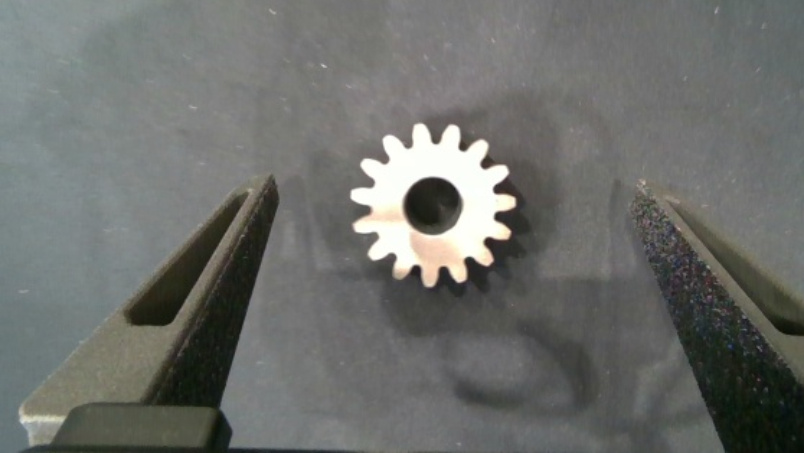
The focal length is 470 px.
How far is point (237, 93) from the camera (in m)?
0.143
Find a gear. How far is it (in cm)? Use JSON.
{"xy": [432, 199], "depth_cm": 14.1}
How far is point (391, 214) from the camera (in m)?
0.122
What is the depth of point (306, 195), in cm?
14.7
